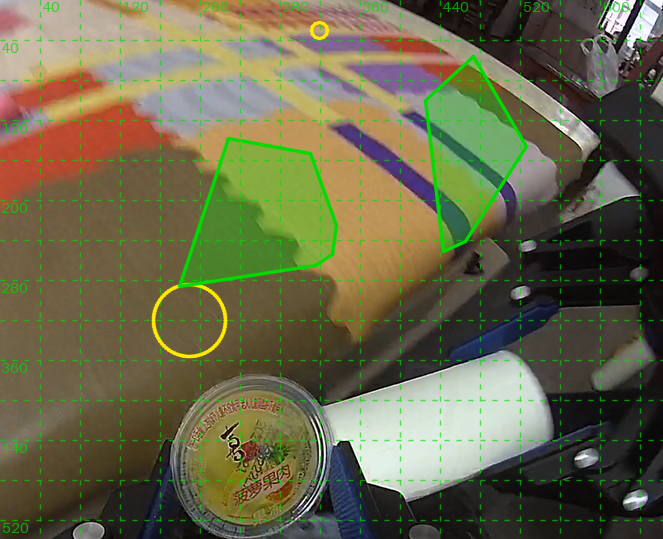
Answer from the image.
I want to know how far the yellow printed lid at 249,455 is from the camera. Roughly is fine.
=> 0.10 metres
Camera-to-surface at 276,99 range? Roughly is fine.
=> 0.30 metres
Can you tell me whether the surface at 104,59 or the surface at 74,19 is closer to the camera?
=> the surface at 104,59
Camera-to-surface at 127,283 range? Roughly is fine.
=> 0.16 metres
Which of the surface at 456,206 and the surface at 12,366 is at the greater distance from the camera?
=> the surface at 456,206
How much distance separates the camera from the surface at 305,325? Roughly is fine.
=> 0.18 metres
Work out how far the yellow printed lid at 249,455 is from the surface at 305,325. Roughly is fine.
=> 0.08 metres
